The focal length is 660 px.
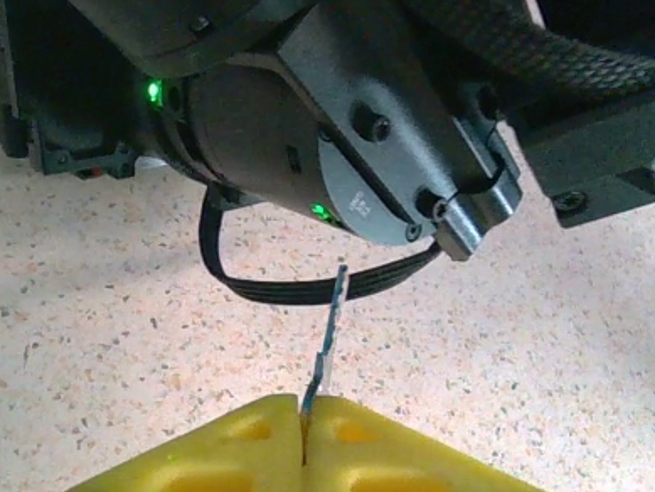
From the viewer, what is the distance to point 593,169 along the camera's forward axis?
0.348ft

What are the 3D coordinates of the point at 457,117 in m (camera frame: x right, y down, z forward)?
(0.025, -0.025, 0.128)

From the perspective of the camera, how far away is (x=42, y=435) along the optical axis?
0.699 ft

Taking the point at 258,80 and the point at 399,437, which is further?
the point at 258,80

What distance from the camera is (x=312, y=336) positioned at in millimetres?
292

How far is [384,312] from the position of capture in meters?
0.322

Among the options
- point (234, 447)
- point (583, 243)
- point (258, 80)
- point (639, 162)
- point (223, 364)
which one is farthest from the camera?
point (583, 243)

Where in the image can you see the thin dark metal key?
(327, 329)

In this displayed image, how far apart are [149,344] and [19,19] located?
0.412 feet

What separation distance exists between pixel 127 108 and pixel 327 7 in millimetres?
100

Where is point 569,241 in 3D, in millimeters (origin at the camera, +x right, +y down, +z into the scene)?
(161, -3, 444)

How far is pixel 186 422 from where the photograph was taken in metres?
0.242

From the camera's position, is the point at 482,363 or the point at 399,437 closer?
the point at 399,437

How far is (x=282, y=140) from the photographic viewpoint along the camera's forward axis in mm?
131

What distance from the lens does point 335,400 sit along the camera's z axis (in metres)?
0.091

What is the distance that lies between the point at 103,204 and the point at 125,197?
0.036ft

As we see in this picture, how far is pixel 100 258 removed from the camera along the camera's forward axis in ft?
0.836

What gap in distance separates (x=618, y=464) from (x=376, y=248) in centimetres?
17.0
